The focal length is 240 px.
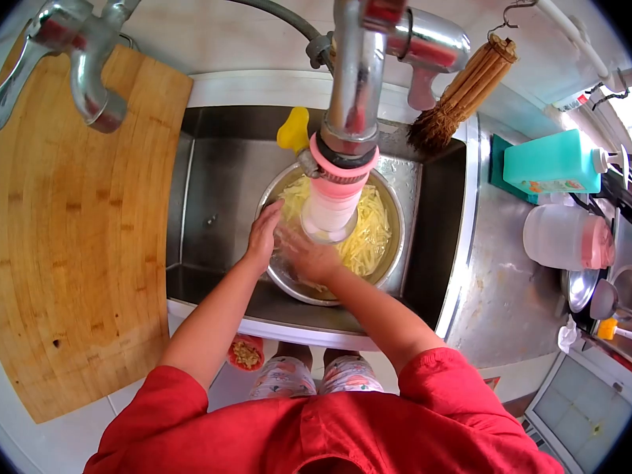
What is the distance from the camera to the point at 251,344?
3.578 feet

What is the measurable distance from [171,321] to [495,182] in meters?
0.667

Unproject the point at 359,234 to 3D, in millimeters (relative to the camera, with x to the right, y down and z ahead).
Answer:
(92, -4, 510)

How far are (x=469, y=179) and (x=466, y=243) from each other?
0.373 ft

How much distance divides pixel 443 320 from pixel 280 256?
355 mm

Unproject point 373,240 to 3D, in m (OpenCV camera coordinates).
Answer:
(0.122, 0.008, 0.509)

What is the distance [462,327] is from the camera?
37.9 centimetres

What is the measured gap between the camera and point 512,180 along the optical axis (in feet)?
1.111

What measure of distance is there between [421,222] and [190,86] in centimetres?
54.9

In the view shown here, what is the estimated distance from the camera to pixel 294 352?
29.08 inches

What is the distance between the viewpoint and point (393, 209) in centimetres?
48.4

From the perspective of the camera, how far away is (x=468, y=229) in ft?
1.203

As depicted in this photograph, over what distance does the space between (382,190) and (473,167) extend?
0.644 ft

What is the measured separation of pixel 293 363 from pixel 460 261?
0.502m

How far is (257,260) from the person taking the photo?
1.277ft

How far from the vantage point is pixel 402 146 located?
1.543 feet

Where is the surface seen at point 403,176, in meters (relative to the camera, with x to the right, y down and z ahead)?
(0.207, -0.142, 0.535)

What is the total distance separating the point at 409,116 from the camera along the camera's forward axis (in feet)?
1.153
